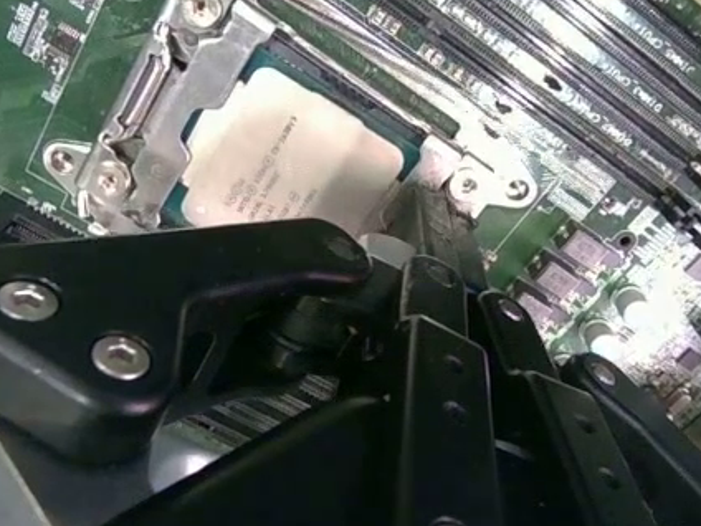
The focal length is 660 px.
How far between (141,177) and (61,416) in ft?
0.321

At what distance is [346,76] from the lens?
0.145 meters

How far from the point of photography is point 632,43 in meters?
0.141

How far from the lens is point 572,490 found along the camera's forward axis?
0.079 meters

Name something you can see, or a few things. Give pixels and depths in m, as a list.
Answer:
- cpu (293, 162): 0.151 m

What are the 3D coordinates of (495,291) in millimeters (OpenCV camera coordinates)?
(30, 6, 134)

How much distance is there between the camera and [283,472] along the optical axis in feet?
0.234

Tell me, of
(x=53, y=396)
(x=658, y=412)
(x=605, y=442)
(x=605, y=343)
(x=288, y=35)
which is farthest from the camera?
(x=605, y=343)

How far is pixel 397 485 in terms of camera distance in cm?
6.8

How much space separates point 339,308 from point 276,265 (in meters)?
0.014

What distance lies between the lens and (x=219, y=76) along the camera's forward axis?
14.4cm

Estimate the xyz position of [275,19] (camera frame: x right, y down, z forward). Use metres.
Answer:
(-0.016, -0.052, 0.140)

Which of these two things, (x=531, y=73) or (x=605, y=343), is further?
(x=605, y=343)

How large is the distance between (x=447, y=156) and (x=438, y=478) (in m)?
0.093

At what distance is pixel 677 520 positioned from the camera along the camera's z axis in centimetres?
9.6

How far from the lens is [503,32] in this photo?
0.465 feet

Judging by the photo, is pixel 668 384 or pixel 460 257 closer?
pixel 460 257

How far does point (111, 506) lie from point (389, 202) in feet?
0.335
